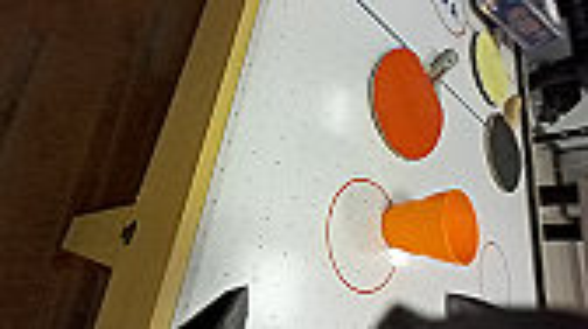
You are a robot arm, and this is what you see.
After turning this image 90 degrees to the right, is the orange disc in the top or bottom half?
A. bottom
B. top
A. bottom

With pixel columns counted from the left edge, is the centre column minus the orange disc's column positive or negative?
A. positive
B. negative
B. negative

